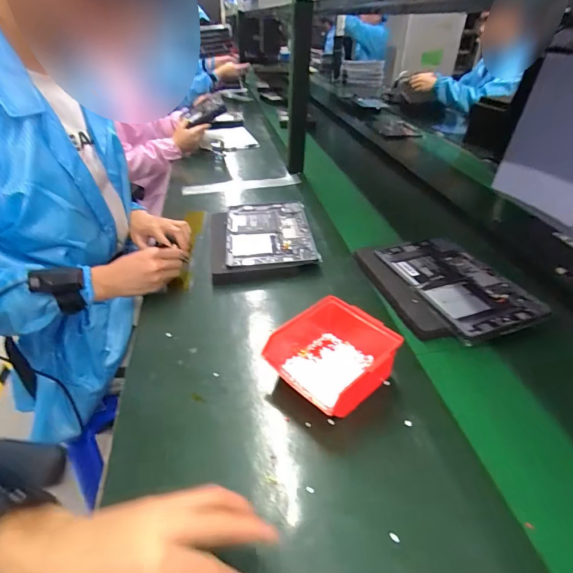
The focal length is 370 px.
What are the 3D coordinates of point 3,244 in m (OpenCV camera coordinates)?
(-0.454, -0.067, 0.593)

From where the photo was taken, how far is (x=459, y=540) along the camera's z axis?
1.082 ft

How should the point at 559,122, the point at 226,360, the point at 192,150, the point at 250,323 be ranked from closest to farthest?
the point at 226,360 → the point at 250,323 → the point at 559,122 → the point at 192,150

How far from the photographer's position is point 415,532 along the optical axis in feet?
1.114

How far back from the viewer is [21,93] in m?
0.522

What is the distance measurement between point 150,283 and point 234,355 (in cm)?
19.6

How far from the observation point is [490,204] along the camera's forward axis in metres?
1.212

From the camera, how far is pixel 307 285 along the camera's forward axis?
2.131 feet

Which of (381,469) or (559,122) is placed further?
(559,122)

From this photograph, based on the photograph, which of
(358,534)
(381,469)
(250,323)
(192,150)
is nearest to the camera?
(358,534)

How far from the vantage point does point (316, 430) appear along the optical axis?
42.6 centimetres

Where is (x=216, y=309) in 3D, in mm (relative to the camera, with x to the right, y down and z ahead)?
(-115, 37, 605)

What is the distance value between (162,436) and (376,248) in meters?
0.500

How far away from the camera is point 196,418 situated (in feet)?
1.463

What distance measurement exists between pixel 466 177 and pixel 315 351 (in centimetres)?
108.1

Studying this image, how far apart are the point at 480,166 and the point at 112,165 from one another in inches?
44.57

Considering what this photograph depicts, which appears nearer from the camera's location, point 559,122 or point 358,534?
point 358,534

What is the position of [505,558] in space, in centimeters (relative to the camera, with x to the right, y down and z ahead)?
(18.5, 23.0, 31.3)

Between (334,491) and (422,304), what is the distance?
32.3cm

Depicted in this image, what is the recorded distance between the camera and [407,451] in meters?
0.402

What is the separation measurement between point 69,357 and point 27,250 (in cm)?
19.9

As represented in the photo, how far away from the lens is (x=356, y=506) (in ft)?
1.180

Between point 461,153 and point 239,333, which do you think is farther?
point 461,153
